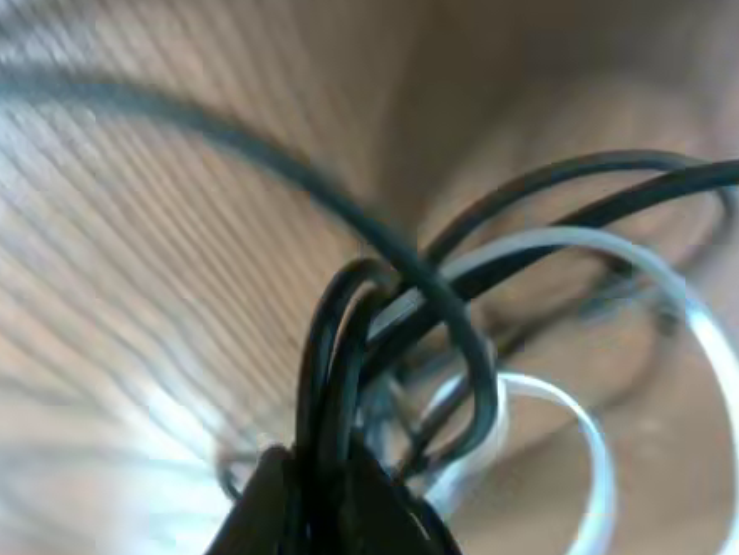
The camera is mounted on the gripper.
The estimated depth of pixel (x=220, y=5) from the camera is 9.1 cm.
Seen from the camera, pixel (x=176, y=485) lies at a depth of 21.8 cm.
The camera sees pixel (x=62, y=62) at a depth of 8.9 cm.
